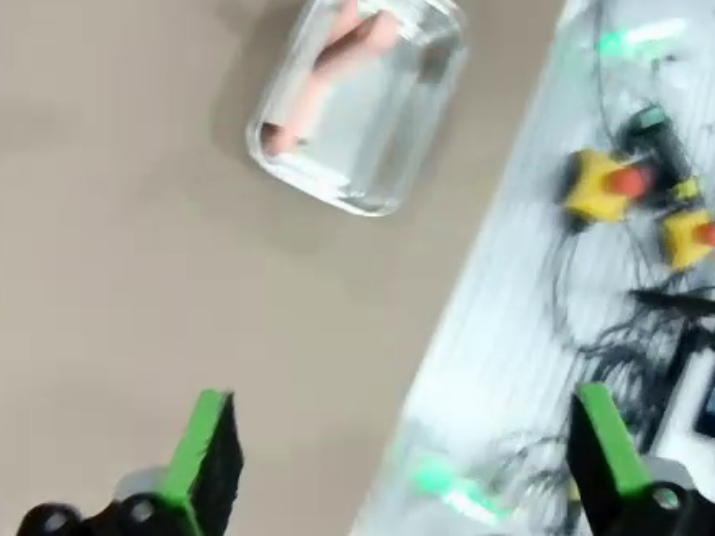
foreground pick, the table near (69, 161) vs the point at (692, 371) ... The table near (69, 161).
foreground pick, the point at (345, 40) vs the point at (194, 289) ... The point at (345, 40).
foreground pick, the point at (72, 420) vs the point at (366, 331) ... The point at (72, 420).
foreground pick, the point at (661, 366) vs the point at (159, 179) ... The point at (159, 179).
the table near (69, 161) ↔ the point at (159, 179) distance ... 7 cm.
estimated 3D distance, the point at (661, 366) to the point at (72, 420) ... 87 cm.
